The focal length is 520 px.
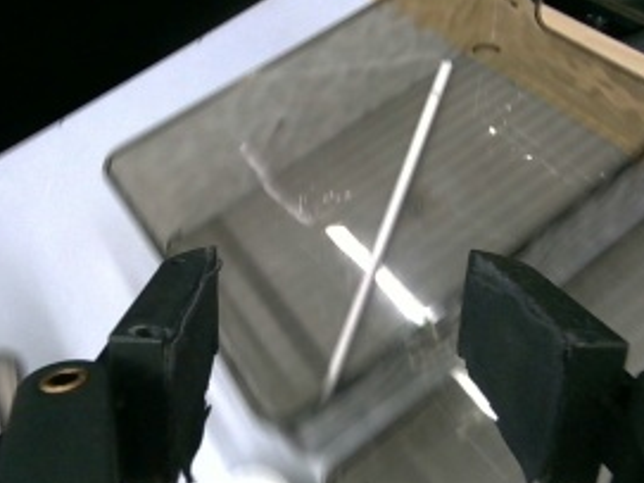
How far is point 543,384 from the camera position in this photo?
76mm

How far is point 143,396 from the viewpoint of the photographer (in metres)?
0.070

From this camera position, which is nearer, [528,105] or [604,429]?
[604,429]

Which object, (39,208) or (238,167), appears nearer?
(238,167)

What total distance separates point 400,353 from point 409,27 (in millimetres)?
212

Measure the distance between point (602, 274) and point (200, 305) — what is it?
0.769 feet

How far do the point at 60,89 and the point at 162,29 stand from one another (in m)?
0.249

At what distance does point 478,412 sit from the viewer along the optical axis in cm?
23.1

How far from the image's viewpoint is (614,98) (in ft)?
0.991

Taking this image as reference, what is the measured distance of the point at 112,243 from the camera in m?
0.310

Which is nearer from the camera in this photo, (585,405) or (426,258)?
(585,405)

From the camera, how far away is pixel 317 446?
8.99 inches

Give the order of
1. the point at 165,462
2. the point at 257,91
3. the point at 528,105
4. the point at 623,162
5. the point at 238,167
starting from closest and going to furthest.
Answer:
the point at 165,462, the point at 623,162, the point at 257,91, the point at 238,167, the point at 528,105

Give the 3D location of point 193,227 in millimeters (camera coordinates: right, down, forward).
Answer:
(-77, -8, 305)

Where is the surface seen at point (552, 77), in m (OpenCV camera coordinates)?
(0.141, -0.101, 0.326)

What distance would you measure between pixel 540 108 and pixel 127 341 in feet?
1.027

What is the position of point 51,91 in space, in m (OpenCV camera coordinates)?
(-0.501, -0.277, 0.925)

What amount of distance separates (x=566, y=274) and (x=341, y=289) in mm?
111

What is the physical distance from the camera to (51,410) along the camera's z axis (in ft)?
0.193

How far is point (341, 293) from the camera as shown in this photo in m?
0.272

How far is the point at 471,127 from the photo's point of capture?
0.320 meters

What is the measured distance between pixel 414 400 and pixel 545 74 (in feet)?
0.723

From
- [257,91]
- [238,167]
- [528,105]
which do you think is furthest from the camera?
[528,105]
